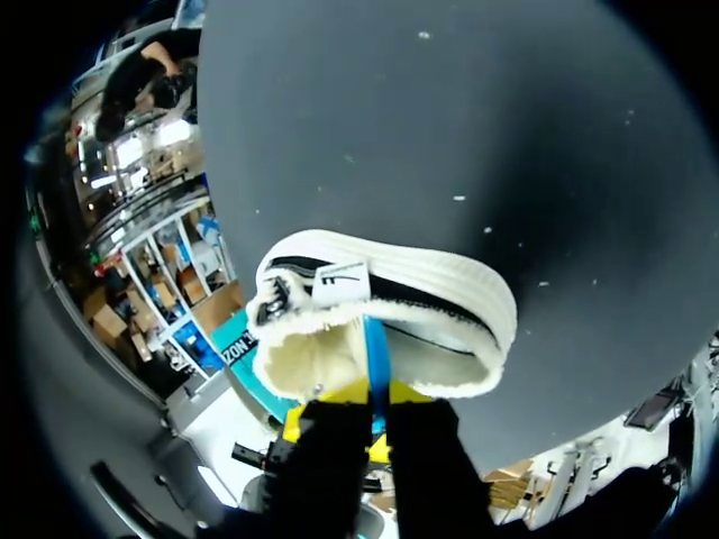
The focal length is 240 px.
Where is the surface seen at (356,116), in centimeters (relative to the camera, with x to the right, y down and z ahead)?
(-1.1, -10.8, 12.0)

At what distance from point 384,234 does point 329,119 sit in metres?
0.094

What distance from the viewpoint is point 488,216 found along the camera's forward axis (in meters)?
0.110

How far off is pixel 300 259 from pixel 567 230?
0.187 metres

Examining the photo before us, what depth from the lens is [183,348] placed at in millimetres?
2373

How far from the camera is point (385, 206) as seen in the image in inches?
5.84

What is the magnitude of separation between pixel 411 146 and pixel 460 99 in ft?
0.132

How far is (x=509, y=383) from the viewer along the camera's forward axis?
0.526 feet

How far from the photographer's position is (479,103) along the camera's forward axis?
78 mm

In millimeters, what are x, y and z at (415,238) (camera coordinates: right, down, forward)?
(26, -31, 148)

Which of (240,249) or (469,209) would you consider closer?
(469,209)

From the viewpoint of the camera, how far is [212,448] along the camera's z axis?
2371 millimetres

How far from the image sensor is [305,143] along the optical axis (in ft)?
0.517

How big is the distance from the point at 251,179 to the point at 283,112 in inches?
4.50

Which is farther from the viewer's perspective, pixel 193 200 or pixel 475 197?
pixel 193 200

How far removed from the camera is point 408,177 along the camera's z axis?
0.416ft

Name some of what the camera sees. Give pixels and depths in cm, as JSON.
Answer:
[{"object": "insole", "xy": [378, 349], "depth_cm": 10.9}, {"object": "shoe", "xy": [449, 281], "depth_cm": 12.6}]

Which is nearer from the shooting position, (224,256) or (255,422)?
(224,256)
